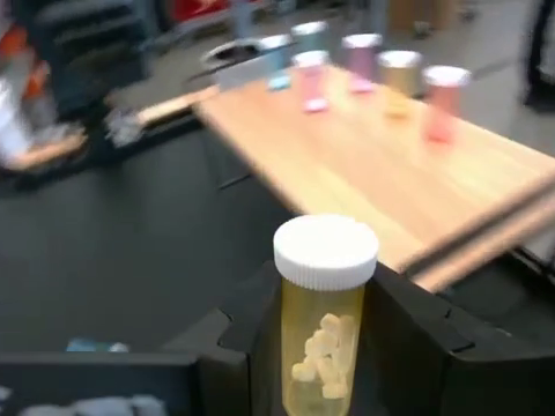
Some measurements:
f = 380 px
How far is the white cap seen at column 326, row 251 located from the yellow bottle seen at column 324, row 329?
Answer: 0.020m
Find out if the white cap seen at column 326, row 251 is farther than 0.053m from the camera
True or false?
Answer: True
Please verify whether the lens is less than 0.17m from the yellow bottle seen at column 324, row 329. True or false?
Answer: True
